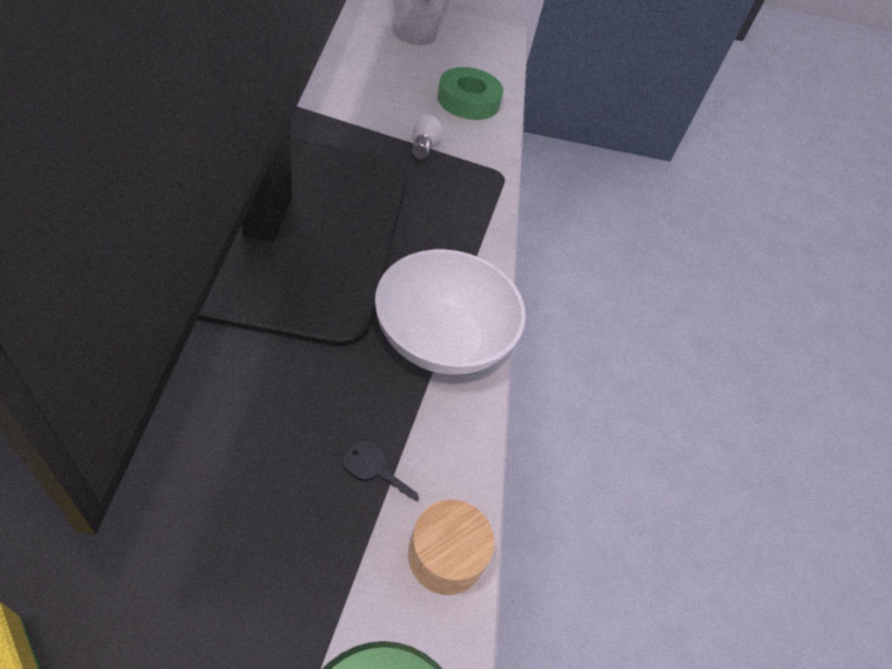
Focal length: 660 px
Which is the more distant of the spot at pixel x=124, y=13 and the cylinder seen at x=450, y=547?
the cylinder seen at x=450, y=547
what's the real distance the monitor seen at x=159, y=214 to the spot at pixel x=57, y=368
around 0.083 meters
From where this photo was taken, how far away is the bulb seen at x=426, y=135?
around 0.621 meters
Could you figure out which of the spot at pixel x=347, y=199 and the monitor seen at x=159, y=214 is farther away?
the spot at pixel x=347, y=199
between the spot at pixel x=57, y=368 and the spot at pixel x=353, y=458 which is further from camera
the spot at pixel x=353, y=458
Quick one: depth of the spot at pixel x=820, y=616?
around 1.120 meters
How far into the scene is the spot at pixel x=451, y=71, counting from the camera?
around 0.704 meters
